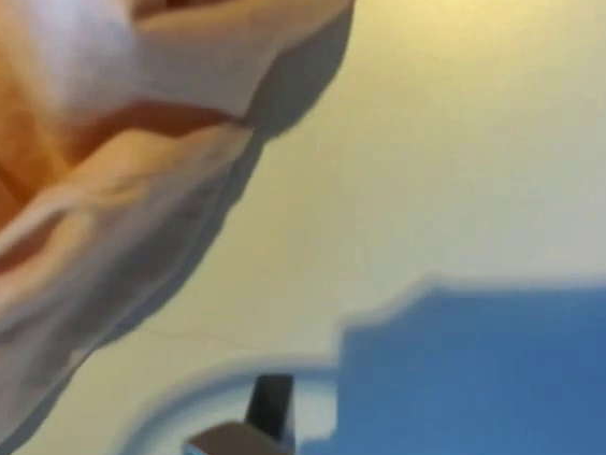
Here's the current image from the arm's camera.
Seen from the camera, pixel (136, 23) lies at a depth of 0.150 m.
The estimated depth of pixel (323, 304) from the camera is 0.204 m.
distance from pixel (410, 280) to pixel (572, 141) is roughly 0.051 m
The scene depth at pixel (150, 99) is 0.166 m.
